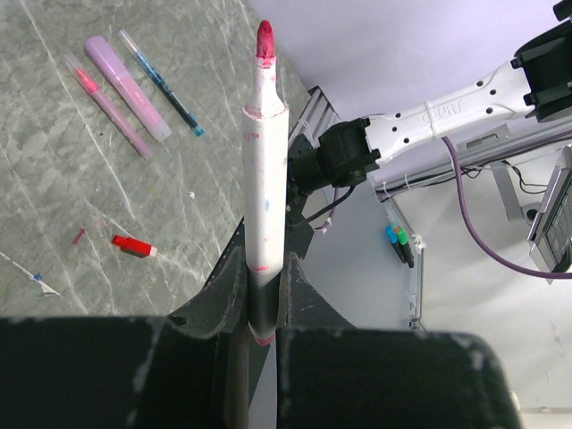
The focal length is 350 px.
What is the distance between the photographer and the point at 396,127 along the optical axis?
0.46m

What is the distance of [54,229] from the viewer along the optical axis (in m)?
0.29

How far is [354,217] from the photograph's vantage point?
0.72 m

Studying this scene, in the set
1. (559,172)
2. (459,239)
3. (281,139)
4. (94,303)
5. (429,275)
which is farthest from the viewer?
(429,275)

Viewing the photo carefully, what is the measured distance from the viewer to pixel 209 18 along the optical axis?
0.54 meters

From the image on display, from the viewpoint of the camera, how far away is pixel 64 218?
0.963ft

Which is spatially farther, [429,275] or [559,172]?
[429,275]

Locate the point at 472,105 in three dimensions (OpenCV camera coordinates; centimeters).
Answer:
(23.1, -13.6, 42.6)

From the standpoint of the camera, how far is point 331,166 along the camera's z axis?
50.5 centimetres

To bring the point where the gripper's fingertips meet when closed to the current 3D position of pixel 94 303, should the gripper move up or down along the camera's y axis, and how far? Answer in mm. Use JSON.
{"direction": "down", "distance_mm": 55}

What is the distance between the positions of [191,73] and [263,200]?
43.1 centimetres

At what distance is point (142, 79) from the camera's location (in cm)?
40.0

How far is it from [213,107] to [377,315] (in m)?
0.49

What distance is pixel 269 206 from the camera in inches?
3.93

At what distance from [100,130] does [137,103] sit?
51 millimetres

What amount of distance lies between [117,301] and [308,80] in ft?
2.06

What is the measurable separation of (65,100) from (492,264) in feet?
3.82

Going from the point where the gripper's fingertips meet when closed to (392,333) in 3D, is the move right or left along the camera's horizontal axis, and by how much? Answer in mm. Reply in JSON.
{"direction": "right", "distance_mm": 16}

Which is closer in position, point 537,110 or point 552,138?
point 537,110

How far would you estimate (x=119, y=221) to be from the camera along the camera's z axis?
331mm

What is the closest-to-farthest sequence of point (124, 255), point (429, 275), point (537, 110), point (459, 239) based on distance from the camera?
1. point (124, 255)
2. point (537, 110)
3. point (459, 239)
4. point (429, 275)

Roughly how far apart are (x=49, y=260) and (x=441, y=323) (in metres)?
1.34

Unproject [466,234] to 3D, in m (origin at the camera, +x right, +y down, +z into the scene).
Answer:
(0.539, 0.053, 1.030)

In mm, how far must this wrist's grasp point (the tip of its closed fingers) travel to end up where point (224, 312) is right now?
69

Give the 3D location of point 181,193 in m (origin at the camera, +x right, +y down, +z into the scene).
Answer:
(-0.117, -0.027, 0.398)

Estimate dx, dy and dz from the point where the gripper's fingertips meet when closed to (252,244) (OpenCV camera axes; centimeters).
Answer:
(-0.4, -0.9, -4.0)

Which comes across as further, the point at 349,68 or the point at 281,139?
the point at 349,68
